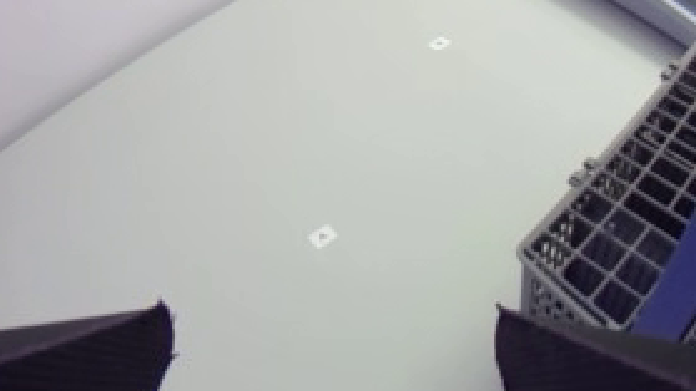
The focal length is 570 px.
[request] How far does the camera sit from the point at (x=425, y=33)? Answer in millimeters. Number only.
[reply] 544
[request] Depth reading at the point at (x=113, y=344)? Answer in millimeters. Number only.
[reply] 81
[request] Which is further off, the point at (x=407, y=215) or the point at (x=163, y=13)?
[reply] point at (x=163, y=13)
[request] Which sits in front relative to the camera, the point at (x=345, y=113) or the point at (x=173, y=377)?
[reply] point at (x=173, y=377)
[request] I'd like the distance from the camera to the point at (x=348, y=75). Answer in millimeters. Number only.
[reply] 528
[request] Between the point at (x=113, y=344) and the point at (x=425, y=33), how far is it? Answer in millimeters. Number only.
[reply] 511
